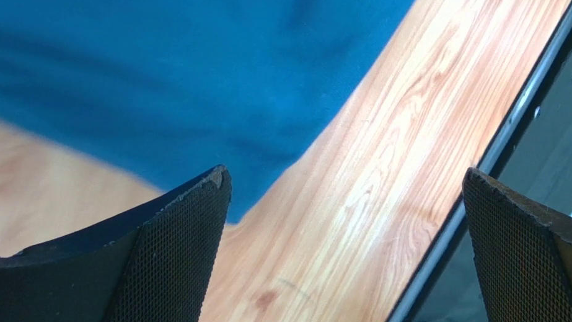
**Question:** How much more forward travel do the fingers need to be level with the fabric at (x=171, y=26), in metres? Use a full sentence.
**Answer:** For the fingertips to be even with the fabric at (x=171, y=26), the arm must advance 0.068 metres.

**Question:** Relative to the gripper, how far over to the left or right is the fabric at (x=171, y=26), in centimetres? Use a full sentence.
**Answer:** The off-center distance of the fabric at (x=171, y=26) from the gripper centerline is 7.9 centimetres left.

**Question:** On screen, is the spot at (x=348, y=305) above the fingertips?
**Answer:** No.

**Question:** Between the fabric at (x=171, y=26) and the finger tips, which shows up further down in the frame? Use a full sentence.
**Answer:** The finger tips are further down in the frame.

